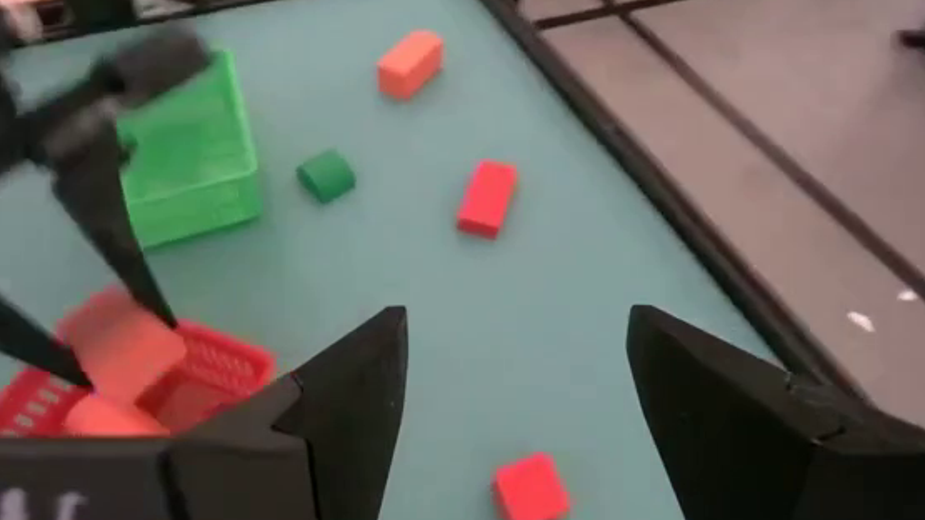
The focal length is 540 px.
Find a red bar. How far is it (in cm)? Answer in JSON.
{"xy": [484, 209], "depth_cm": 37.7}
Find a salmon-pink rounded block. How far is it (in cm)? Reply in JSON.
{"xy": [409, 64], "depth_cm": 45.4}
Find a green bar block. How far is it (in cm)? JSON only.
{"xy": [324, 172], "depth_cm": 39.1}
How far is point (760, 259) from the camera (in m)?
1.44
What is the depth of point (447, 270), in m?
0.36
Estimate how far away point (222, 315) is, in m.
0.34
